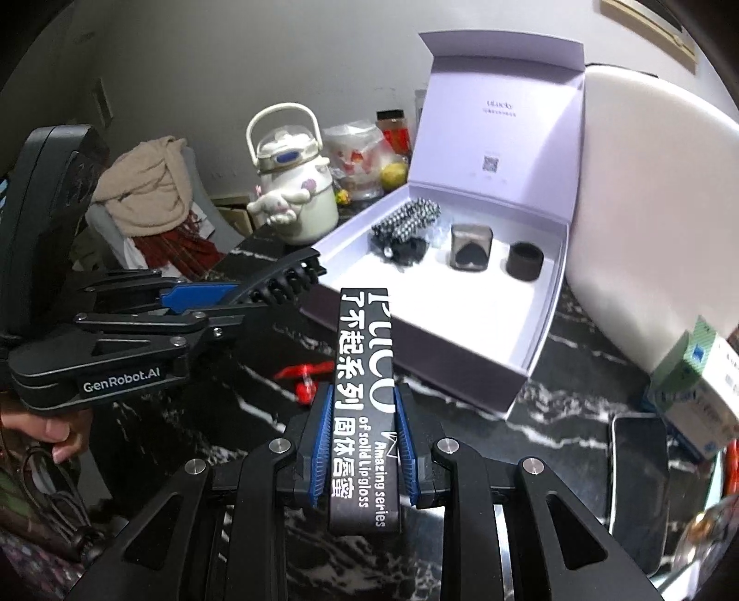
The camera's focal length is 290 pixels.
Operator: Please estimate how far the long black lip gloss box at column 365, row 393 lies from the spot at column 576, row 267.
Robot: The Euclidean distance from the long black lip gloss box at column 365, row 393 to the spot at column 576, row 267 measures 10.9 in.
Operator: Given 16 in, is the spot at column 469, row 138 nearer the camera than that? (yes/no)
Robot: Yes
Operator: quick check: the spot at column 421, row 136 or the long black lip gloss box at column 365, row 393 closer to cam?
Robot: The spot at column 421, row 136 and the long black lip gloss box at column 365, row 393 differ in depth, and the closer of them is the long black lip gloss box at column 365, row 393.
